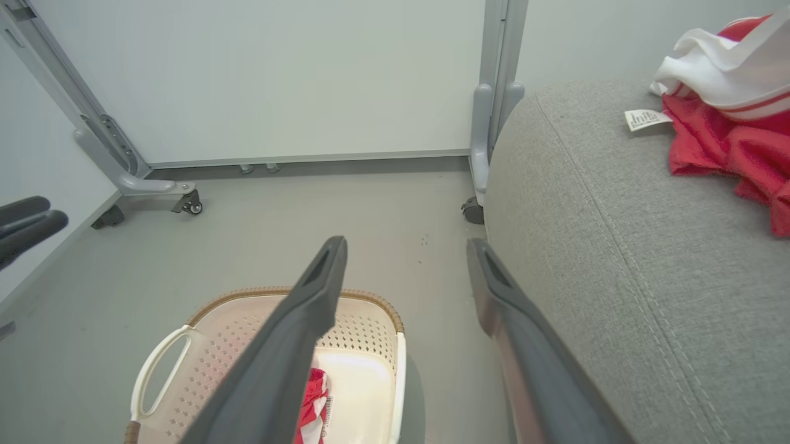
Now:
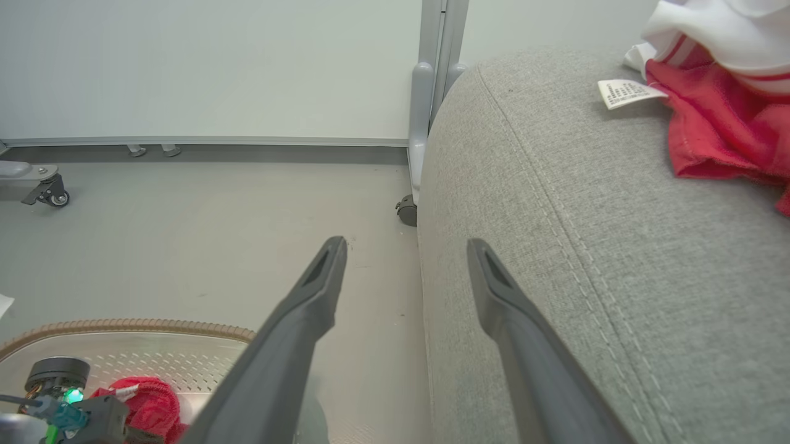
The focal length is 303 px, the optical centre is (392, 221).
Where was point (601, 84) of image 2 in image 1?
[627, 113]
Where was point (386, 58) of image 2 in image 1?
[451, 83]
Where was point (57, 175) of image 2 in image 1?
[195, 190]
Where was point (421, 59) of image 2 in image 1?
[481, 81]
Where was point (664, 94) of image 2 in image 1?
[670, 119]
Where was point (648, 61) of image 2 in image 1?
[663, 94]
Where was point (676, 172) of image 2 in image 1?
[672, 172]
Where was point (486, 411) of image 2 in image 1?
[551, 322]
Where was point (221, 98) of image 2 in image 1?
[317, 125]
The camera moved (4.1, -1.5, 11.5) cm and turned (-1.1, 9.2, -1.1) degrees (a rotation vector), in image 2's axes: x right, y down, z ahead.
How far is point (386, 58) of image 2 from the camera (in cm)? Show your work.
Match in image 1: (451, 83)
Lens distortion: small
With the camera's turn undone = (451, 83) rotated by (1.1, -9.2, 1.1) degrees = (405, 79)
Parallax in y = 79 - 58 = 21 px
Pixels from centre = 79 - 221 = -142 px
Depth = (focal length * move down - pixels from centre * move ahead) / parallax = (303 * (-1.5) - (-142) * 11.5) / 21 = (-454.5 - (-1633)) / 21 = 1178.5 / 21 = 56.1 cm
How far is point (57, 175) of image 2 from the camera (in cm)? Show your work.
Match in image 1: (195, 190)
Lens distortion: too large to triangulate
Depth by eye: about 58.2 cm
